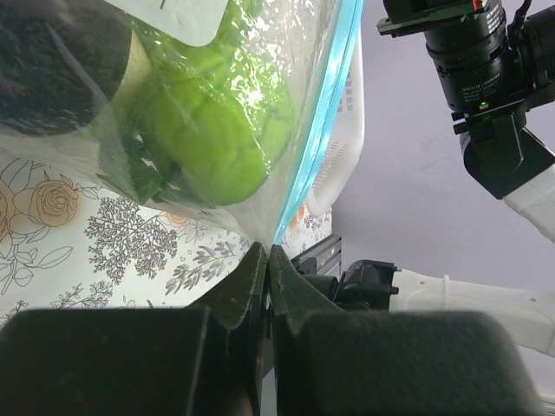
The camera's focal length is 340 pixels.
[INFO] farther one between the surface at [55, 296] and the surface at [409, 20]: The surface at [409, 20]
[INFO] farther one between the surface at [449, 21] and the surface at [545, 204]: The surface at [545, 204]
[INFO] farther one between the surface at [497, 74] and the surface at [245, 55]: The surface at [497, 74]
